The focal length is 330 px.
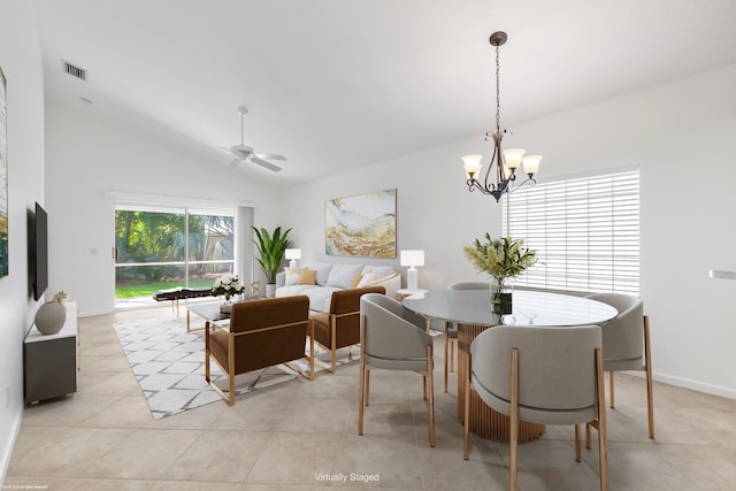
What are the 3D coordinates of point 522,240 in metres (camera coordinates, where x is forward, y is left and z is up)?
(2.06, -0.96, 0.03)

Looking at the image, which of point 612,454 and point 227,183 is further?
point 227,183

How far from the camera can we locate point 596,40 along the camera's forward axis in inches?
94.6

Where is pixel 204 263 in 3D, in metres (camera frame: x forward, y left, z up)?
(7.07, 3.49, -0.39)

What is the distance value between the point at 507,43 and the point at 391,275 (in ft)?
10.4

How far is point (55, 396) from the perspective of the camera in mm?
2549

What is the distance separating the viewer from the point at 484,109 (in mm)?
3521

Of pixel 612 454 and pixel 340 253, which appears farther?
pixel 340 253

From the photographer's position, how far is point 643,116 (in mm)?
2928

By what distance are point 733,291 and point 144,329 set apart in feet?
21.2

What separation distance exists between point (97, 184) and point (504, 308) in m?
6.65

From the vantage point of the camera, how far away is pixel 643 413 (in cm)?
238

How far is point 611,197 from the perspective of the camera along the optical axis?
3156 mm

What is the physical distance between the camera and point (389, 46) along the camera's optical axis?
2.79 metres

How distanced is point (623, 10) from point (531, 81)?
840 mm

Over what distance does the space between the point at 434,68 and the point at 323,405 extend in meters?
2.98

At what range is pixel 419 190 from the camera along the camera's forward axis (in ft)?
16.0

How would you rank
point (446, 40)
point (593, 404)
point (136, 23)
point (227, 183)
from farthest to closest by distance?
point (227, 183) → point (136, 23) → point (446, 40) → point (593, 404)

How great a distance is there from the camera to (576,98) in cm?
313

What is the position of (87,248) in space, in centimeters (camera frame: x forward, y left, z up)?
(555, 468, -6)

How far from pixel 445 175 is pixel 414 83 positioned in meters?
1.53

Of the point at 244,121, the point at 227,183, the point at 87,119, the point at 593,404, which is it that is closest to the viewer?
the point at 593,404

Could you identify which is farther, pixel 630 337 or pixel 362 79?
pixel 362 79
